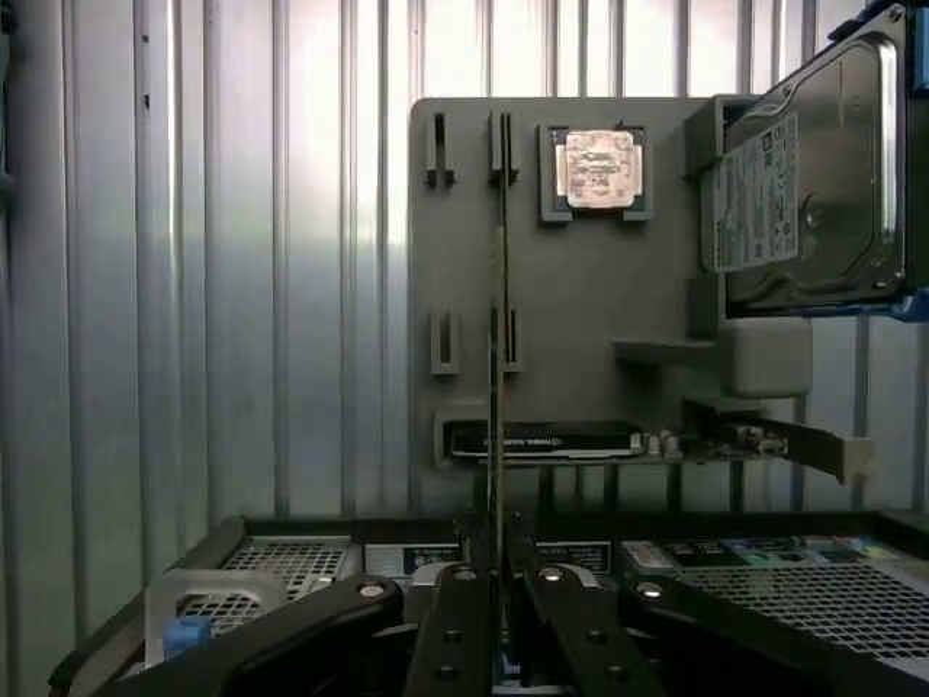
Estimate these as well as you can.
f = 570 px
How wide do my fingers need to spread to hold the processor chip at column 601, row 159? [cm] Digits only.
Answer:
4.5
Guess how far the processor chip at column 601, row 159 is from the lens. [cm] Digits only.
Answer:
32.2
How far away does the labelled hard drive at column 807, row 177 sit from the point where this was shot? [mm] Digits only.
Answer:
236
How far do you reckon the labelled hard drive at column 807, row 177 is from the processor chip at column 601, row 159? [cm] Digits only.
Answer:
11.4
